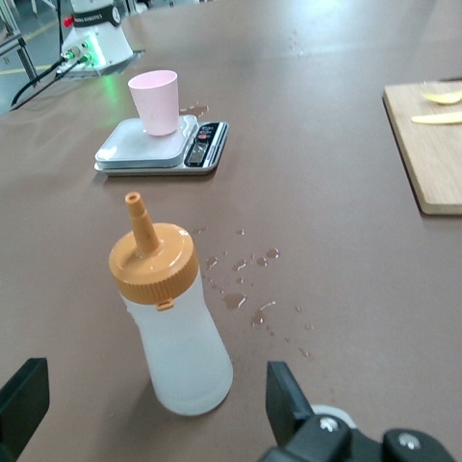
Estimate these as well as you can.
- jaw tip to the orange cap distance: 2.7 inches
